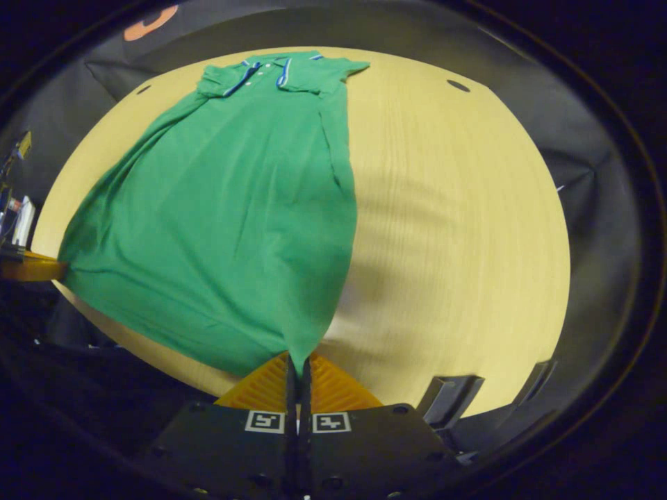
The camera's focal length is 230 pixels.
| farther object (pixel [270, 307] | pixel [465, 255]) | pixel [465, 255] |
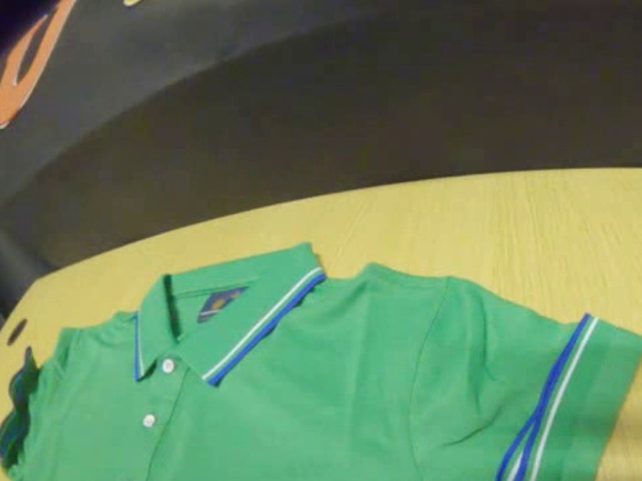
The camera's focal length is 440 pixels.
| farther object (pixel [210, 397] | pixel [407, 153]) | pixel [407, 153] |
